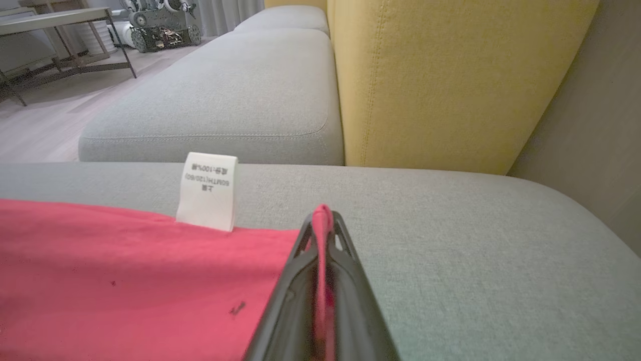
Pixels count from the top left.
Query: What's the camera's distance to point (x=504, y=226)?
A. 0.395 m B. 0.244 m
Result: B
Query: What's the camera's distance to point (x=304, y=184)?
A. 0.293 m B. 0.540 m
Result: A
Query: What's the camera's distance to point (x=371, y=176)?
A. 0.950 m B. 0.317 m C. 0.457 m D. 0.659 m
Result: B
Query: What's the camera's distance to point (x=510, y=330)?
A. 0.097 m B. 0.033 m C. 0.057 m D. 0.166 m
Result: D
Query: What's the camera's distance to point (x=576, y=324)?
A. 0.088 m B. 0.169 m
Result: B
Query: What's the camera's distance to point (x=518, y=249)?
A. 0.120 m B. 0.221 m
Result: B
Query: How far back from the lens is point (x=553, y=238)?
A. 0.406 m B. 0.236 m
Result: B
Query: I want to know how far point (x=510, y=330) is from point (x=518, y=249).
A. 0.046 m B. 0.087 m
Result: B
